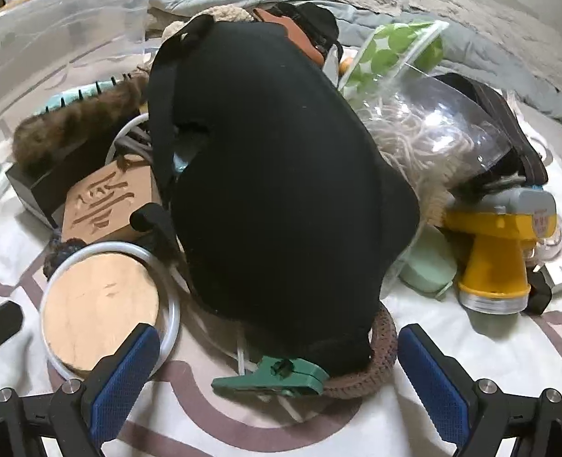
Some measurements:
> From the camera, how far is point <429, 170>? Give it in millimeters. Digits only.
122
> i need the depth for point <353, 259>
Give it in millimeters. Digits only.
95
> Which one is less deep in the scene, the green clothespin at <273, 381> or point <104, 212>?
green clothespin at <273, 381>
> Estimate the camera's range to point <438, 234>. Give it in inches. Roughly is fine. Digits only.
6
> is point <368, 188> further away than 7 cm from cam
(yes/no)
Yes.
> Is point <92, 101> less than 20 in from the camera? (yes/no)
Yes.
